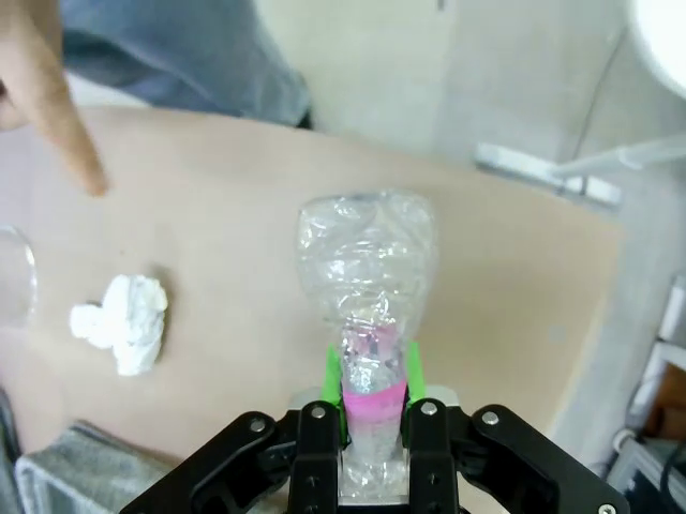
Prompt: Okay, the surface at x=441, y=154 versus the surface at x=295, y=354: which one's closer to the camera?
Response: The surface at x=295, y=354.

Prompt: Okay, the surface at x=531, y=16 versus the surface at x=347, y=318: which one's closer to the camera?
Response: The surface at x=347, y=318.

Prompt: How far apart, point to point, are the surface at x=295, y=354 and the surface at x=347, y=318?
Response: Just about 0.116 meters.

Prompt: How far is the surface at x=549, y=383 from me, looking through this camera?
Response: Around 0.213 meters.

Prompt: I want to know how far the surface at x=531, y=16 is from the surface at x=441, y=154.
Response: I'd say 0.568 meters.

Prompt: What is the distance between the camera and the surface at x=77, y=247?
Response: It's roughly 0.237 meters from the lens.

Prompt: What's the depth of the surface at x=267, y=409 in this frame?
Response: Close to 0.235 meters.

